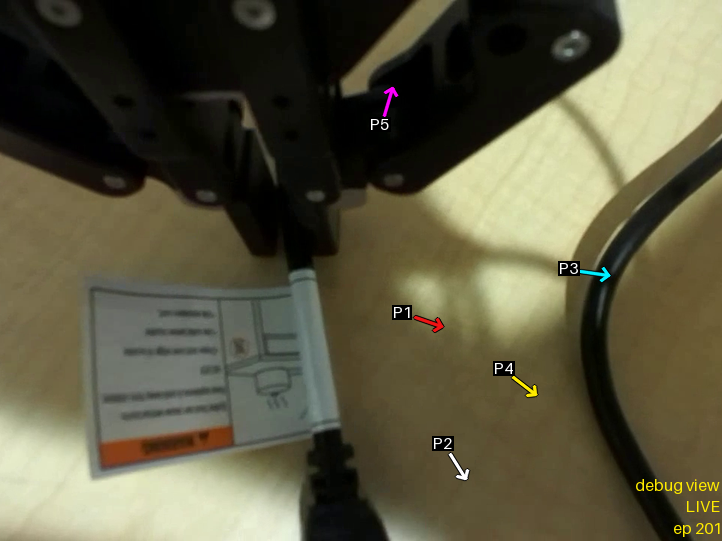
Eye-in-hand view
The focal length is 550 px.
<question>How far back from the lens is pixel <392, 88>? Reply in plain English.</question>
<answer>Relative to the camera, pixel <392, 88> sits at a depth of 12.3 cm.</answer>
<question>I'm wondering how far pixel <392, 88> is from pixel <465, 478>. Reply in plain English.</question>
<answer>The distance of pixel <465, 478> from pixel <392, 88> is about 10.9 cm.</answer>
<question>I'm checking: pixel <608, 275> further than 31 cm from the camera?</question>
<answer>Nope.</answer>
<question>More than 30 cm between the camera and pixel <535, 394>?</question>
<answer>Nope.</answer>
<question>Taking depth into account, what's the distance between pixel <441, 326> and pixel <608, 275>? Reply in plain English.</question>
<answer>Measured in 3D, the distance from pixel <441, 326> to pixel <608, 275> is 5.8 cm.</answer>
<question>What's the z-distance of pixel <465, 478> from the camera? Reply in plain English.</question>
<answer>The camera sees pixel <465, 478> at a depth of 15.8 cm.</answer>
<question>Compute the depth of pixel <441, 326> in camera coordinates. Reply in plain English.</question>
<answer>Along the camera's viewing axis, pixel <441, 326> is 17.2 cm out.</answer>
